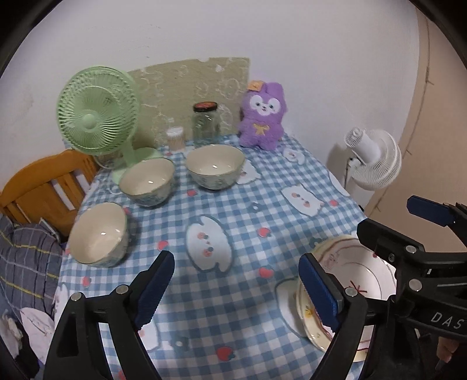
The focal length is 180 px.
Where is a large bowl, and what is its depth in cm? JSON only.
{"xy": [214, 167], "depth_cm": 41.1}
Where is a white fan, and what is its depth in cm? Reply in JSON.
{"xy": [376, 150], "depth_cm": 54.4}
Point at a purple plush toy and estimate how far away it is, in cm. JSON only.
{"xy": [263, 107], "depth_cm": 46.4}
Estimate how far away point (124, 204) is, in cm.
36.8
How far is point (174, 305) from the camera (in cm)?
22.7
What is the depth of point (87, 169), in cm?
47.3
